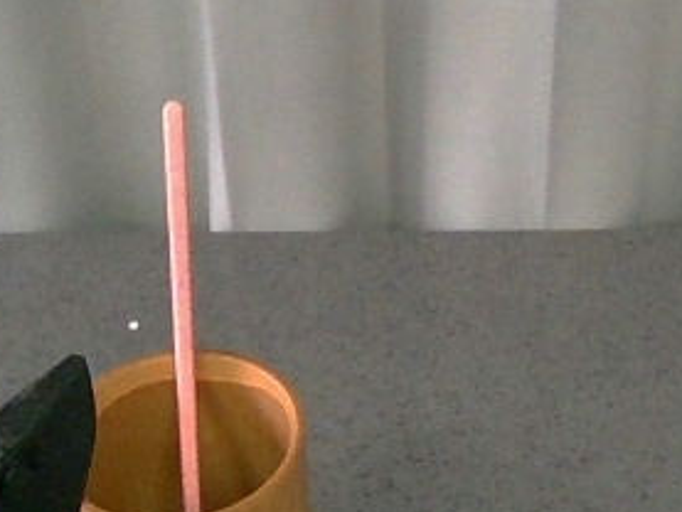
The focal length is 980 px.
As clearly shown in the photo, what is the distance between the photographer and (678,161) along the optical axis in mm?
637

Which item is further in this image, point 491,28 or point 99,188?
point 99,188

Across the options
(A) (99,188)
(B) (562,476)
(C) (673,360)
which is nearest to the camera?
(B) (562,476)

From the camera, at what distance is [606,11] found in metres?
0.555

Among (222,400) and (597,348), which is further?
(597,348)

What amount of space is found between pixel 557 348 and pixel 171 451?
25.5 centimetres

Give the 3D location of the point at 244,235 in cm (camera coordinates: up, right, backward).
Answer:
(1.5, -6.2, -65.2)

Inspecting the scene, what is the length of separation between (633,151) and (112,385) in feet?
1.309

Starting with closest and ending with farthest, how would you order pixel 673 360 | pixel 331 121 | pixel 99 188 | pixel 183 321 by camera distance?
pixel 183 321 → pixel 673 360 → pixel 331 121 → pixel 99 188

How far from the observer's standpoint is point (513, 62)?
1.881ft

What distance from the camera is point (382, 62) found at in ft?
2.013

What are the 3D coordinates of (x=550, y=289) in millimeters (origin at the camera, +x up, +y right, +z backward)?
(-20, 127, -591)

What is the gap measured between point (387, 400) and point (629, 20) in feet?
0.863

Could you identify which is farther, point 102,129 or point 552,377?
point 102,129

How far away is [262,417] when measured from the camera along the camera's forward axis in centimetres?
35.2

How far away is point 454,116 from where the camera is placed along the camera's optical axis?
61.0 centimetres

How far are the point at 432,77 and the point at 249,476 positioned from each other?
311mm

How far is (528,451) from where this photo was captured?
484mm

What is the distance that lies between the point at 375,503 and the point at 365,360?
0.101 meters

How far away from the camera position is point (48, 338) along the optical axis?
0.573 meters

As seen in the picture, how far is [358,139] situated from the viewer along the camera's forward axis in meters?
0.635

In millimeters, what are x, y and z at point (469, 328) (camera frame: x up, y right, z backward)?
(-41, 74, -563)

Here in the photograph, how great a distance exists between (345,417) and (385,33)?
0.790 feet
